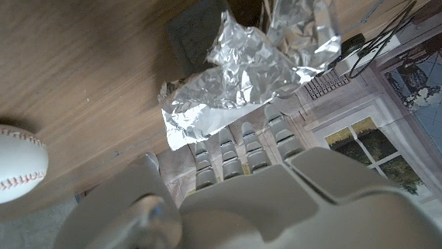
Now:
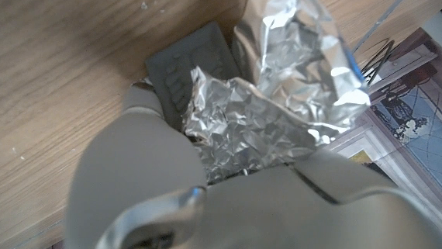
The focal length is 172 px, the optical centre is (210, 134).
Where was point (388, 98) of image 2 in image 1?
[405, 65]
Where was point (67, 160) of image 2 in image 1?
[114, 106]
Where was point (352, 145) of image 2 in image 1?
[359, 112]
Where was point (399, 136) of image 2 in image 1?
[409, 104]
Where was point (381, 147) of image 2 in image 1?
[388, 114]
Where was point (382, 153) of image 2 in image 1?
[388, 121]
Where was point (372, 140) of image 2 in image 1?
[380, 107]
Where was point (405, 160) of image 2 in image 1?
[409, 127]
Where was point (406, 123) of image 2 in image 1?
[418, 91]
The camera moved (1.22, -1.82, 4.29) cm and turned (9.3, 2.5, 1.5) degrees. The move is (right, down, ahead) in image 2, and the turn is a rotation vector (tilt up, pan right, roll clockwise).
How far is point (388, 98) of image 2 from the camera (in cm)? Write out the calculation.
In image 1: (405, 65)
Lens distortion: small, but non-square pixels can throw off triangulation
Depth by eye: about 55.7 cm
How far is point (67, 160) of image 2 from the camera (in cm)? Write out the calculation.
In image 1: (114, 106)
Lens distortion: small
Corrected for the turn = (114, 106) rotated by (-9.3, -2.5, -1.5) degrees = (105, 136)
Disparity in x = 105 - 67 = 38 px
Pixels from centre = 105 - 210 = -105 px
Depth = (focal length * move right - pixels from centre * move ahead) / disparity = (172 * 1.22 - (-105) * 4.29) / 38 = (209.84 - (-450.45)) / 38 = 660.29 / 38 = 17.4 cm
